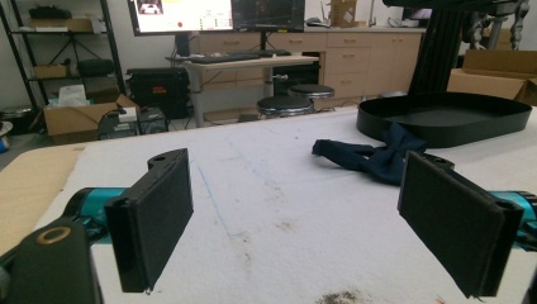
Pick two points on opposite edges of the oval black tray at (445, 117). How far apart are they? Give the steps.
Real size: about 25.4 cm
Edges: (356, 120), (527, 120)
Apparent size = 527 - 356 = 171 px
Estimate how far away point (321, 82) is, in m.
2.900
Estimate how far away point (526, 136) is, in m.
0.391
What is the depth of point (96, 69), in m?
2.445
